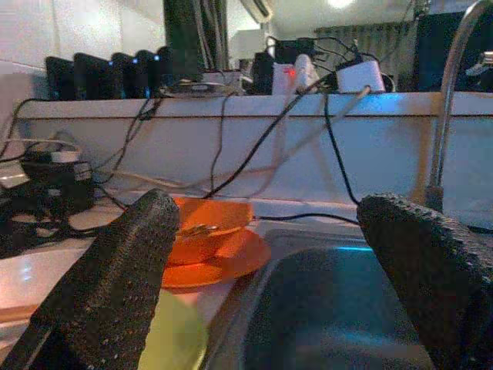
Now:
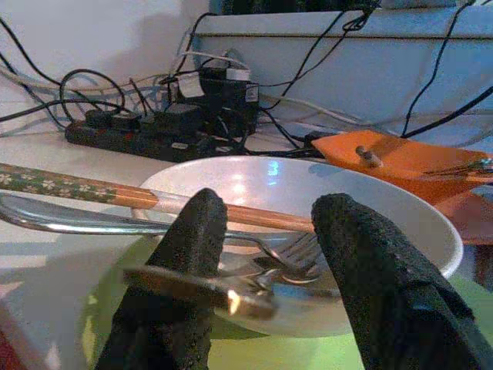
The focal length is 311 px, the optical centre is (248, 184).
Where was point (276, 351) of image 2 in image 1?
out of view
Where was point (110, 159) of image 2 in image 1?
out of view
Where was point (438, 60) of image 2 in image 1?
[222, 133]
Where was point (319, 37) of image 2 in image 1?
[134, 119]
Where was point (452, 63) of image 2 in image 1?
[231, 135]
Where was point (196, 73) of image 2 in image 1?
[17, 161]
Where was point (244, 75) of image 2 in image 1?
[71, 156]
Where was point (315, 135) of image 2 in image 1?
hidden
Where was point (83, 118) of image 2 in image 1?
out of view
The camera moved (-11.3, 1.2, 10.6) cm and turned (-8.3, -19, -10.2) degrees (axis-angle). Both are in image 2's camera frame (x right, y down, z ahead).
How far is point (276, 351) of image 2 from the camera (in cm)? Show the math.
In image 1: out of view, so can't triangulate
Depth ≈ 15.7 cm
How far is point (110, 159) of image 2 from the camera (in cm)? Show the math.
In image 1: out of view, so can't triangulate
Depth ≈ 45.4 cm
